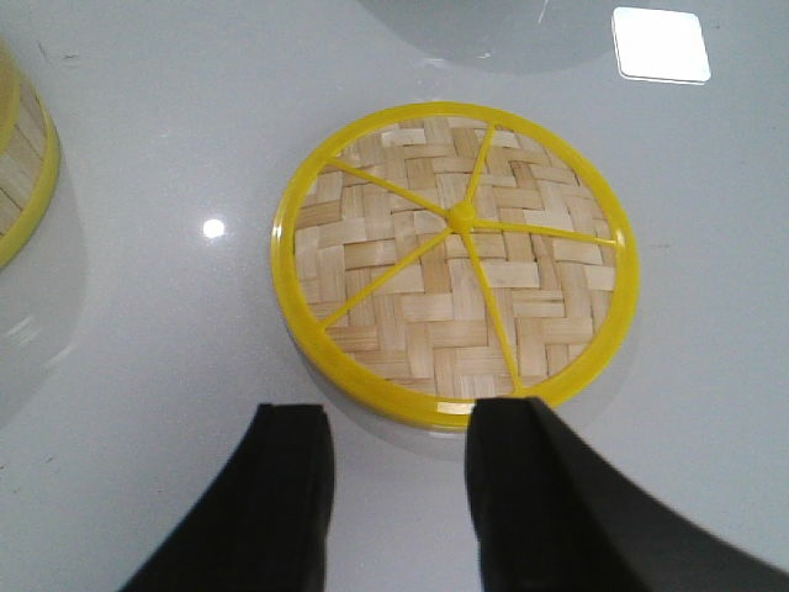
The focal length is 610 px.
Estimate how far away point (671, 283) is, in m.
0.389
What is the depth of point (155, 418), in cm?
33.2
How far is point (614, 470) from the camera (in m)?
0.086
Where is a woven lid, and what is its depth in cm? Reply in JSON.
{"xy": [456, 268], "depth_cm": 34.2}
